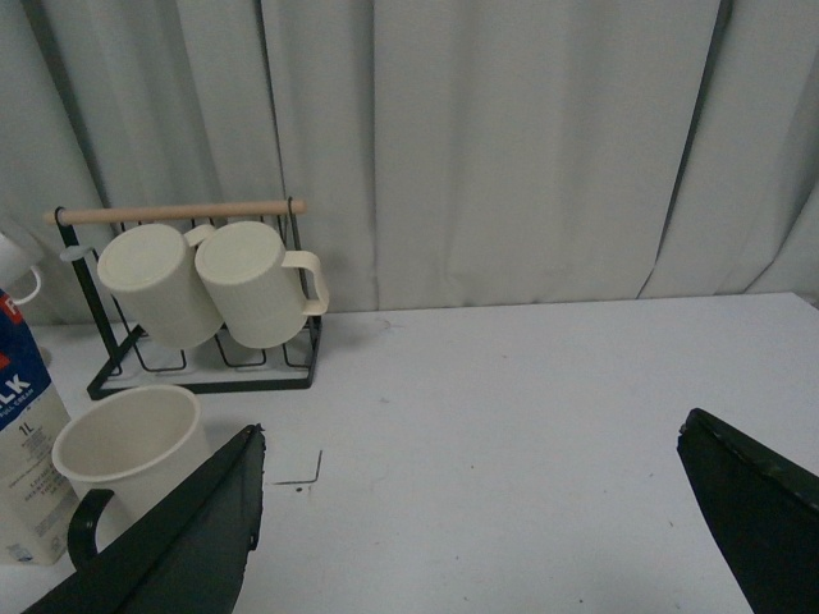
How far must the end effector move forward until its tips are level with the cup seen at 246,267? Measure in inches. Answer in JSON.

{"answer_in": 12.1}

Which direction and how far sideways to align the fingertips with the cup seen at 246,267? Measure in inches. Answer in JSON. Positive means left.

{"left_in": 5.7}

